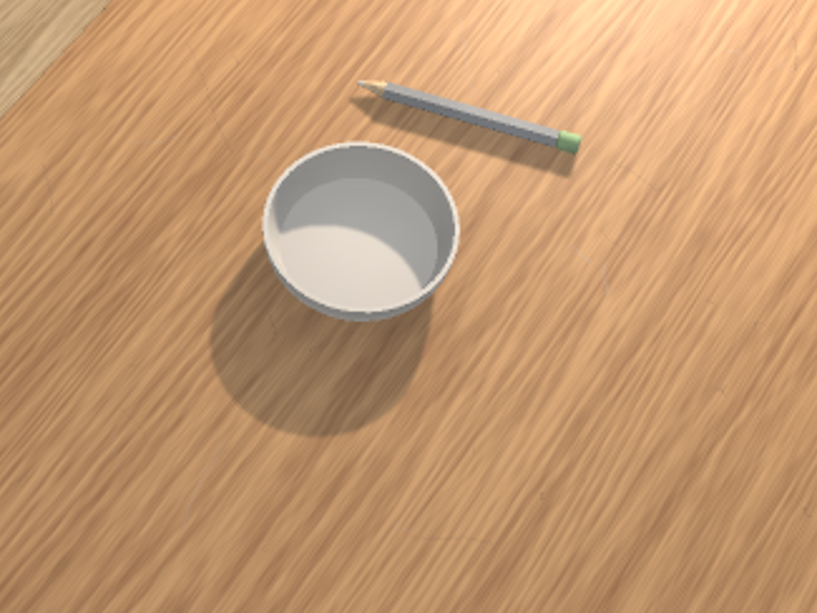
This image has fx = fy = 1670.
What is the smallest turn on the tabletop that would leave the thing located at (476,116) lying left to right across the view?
16 deg
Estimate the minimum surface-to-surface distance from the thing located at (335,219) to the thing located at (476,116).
36 mm
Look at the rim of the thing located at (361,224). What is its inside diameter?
74 mm
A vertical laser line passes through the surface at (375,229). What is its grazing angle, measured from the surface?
90 deg
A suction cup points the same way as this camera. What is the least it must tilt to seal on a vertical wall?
62 deg
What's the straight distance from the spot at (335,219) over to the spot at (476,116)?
78 mm
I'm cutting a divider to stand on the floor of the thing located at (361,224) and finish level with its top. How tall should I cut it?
17 mm
